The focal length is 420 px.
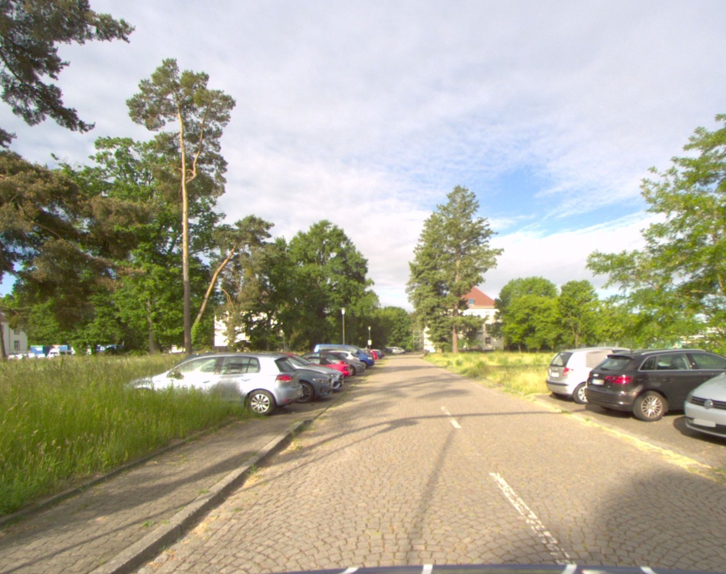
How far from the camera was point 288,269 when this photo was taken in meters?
71.7

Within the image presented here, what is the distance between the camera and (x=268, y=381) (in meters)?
10.0

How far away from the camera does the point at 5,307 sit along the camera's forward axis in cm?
5543

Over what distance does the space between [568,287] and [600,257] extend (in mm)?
51252

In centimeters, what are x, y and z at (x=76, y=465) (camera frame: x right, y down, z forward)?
(-330, 212, 531)

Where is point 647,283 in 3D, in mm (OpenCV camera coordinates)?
(9781, -189, 13394)

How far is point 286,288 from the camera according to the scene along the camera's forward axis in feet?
241

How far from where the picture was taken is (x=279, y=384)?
10031 millimetres

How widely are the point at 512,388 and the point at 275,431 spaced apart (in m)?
9.94

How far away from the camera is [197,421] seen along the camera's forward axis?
7829 mm

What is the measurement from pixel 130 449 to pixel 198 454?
42.1 inches

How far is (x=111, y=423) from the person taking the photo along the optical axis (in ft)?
20.1

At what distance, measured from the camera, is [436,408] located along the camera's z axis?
11121 millimetres

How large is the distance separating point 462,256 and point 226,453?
73.8 meters

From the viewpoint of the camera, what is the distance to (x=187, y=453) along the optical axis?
668 cm

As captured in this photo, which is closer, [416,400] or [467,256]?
[416,400]

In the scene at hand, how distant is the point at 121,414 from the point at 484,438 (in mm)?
5779

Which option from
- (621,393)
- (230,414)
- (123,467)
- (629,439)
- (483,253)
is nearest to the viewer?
(123,467)

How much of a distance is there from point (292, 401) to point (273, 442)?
2.92m

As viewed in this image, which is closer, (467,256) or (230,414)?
(230,414)

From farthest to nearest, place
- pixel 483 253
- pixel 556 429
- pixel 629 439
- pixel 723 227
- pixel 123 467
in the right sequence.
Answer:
pixel 483 253 > pixel 723 227 > pixel 556 429 > pixel 629 439 > pixel 123 467

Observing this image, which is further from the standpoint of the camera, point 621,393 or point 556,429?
point 556,429

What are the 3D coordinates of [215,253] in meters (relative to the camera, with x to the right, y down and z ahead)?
(-19.34, -4.08, 63.30)
